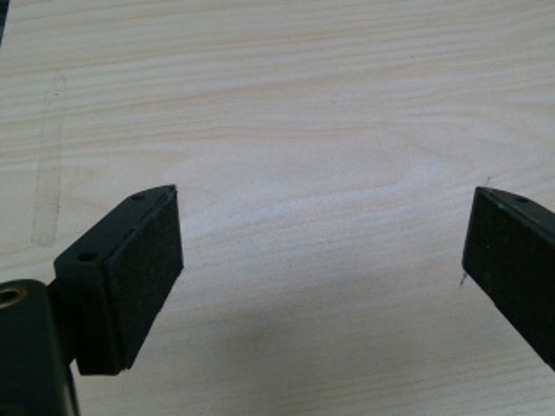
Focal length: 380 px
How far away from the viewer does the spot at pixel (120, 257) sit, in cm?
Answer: In this image, the depth of the spot at pixel (120, 257) is roughly 7.7cm.
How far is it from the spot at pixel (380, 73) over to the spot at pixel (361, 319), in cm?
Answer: A string stretched from the spot at pixel (380, 73) to the spot at pixel (361, 319) would measure 11.7cm.
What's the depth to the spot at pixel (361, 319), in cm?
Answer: The picture puts the spot at pixel (361, 319) at a depth of 13.6cm.
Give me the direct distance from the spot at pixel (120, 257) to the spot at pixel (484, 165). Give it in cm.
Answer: The spot at pixel (484, 165) lies at a distance from the spot at pixel (120, 257) of about 14.7cm.
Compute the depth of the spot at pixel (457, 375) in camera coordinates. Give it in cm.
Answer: In camera coordinates, the spot at pixel (457, 375) has a depth of 12.4cm.
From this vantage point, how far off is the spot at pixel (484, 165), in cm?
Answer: Relative to the camera, the spot at pixel (484, 165) sits at a depth of 15.6cm.
